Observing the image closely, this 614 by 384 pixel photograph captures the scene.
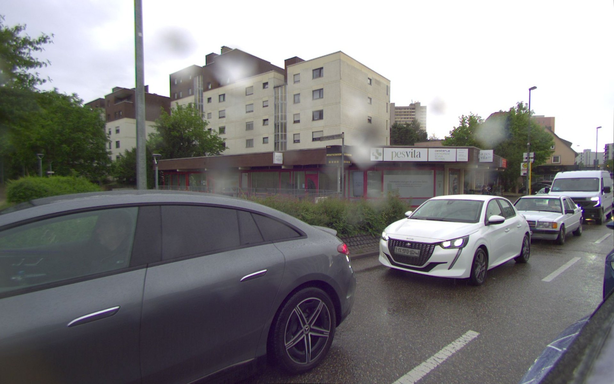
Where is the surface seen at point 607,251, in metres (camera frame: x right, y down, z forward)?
(7.43, 1.49, 7.75)

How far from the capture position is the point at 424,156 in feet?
67.4

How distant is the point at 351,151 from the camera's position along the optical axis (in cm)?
2070

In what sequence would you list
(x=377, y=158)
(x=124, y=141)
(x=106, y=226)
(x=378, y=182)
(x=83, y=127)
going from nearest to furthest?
(x=106, y=226) → (x=377, y=158) → (x=378, y=182) → (x=83, y=127) → (x=124, y=141)

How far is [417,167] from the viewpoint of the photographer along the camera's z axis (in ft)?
71.6

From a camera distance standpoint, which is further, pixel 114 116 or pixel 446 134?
pixel 114 116

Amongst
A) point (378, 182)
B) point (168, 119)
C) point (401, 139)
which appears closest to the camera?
point (378, 182)

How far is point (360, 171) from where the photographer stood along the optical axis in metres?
22.0

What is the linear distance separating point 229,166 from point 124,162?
1383 inches

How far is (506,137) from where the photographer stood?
40528 millimetres

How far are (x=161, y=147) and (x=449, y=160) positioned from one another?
104 ft

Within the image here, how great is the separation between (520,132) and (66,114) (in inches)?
2237

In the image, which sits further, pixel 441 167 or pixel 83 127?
pixel 83 127

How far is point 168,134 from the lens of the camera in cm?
3847

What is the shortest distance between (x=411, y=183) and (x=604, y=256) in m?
14.7

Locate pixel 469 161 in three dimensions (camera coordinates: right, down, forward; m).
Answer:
(11.06, -1.71, 21.03)

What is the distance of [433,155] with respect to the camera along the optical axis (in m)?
20.6

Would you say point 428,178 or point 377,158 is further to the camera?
point 428,178

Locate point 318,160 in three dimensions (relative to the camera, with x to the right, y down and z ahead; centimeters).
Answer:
(110, -188, 2243)

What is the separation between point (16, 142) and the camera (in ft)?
116

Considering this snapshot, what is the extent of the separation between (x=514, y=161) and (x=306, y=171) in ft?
102

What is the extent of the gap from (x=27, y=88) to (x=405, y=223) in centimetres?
745

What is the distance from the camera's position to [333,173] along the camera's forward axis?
23350mm
